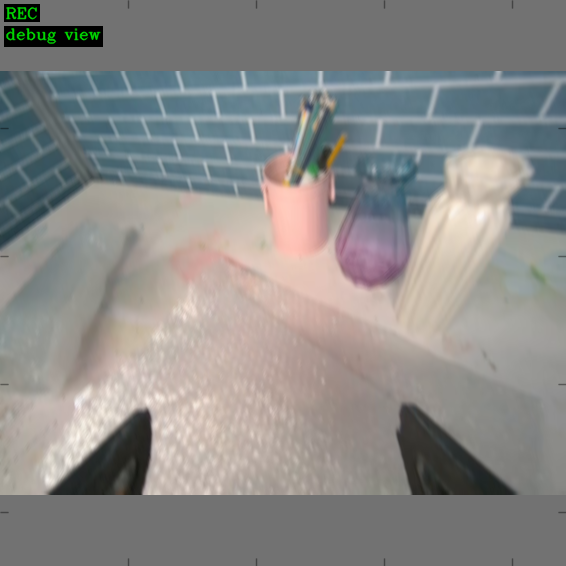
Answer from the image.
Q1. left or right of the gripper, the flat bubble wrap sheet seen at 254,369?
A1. left

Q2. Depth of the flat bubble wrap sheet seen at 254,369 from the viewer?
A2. around 31 centimetres

